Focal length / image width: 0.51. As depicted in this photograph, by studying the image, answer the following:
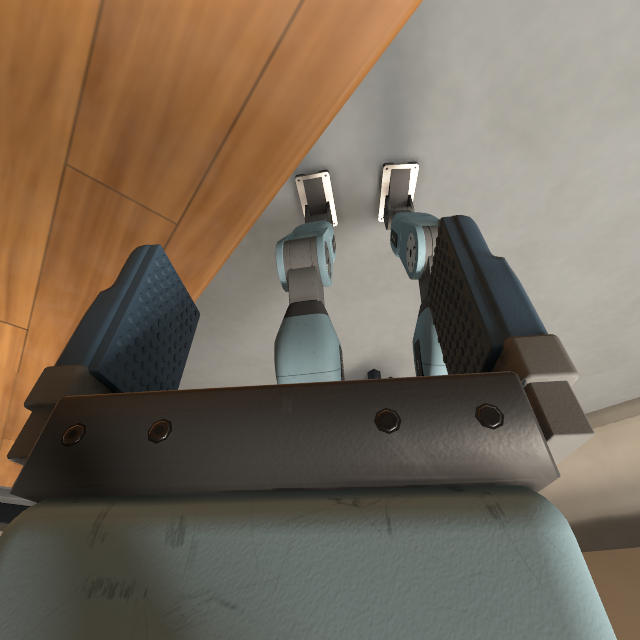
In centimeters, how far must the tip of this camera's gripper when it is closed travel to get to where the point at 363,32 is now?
23.8

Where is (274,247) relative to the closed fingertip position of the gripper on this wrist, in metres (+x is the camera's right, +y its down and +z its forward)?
(-0.190, -0.294, 1.349)

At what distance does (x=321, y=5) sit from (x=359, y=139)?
0.976 meters

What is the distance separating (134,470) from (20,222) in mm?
463

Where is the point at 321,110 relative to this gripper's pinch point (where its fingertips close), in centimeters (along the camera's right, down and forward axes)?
(0.7, -16.3, 16.8)

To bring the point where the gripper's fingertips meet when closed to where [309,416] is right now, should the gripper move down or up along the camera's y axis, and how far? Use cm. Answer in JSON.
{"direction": "down", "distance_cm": 3.6}

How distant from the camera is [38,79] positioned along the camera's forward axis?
0.920 ft

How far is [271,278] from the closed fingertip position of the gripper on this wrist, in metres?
1.515

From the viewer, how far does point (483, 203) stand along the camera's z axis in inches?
51.86

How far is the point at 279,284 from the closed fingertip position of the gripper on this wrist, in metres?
1.537

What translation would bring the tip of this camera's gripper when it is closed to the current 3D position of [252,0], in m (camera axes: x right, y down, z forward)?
(-0.042, -0.209, 0.114)

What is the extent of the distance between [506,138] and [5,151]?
4.259 ft

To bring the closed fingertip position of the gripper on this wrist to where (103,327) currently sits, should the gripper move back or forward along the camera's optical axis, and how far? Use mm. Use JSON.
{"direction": "back", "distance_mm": 35}

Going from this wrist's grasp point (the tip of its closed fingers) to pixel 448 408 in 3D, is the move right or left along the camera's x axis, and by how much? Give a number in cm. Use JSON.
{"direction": "right", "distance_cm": 2.9}

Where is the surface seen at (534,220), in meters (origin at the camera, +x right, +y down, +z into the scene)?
(0.858, -0.398, 1.374)

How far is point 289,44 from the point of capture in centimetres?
26.3

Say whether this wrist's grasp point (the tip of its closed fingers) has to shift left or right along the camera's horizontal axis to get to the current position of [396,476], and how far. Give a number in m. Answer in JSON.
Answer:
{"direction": "right", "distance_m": 0.019}

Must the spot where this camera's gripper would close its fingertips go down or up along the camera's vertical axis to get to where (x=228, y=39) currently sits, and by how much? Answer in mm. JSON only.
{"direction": "up", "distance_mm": 195}

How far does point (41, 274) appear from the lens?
444 mm

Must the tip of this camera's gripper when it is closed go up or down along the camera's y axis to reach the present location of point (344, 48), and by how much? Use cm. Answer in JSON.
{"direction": "up", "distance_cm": 19.1}
